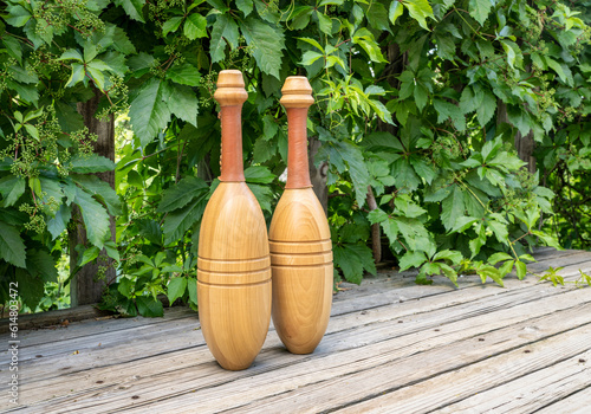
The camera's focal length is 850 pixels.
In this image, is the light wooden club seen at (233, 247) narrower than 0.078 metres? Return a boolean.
false

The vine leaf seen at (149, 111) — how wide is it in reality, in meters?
0.07 metres

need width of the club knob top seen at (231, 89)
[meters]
0.06 metres

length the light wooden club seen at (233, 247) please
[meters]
0.49 metres

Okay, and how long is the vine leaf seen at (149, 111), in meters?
0.13 metres

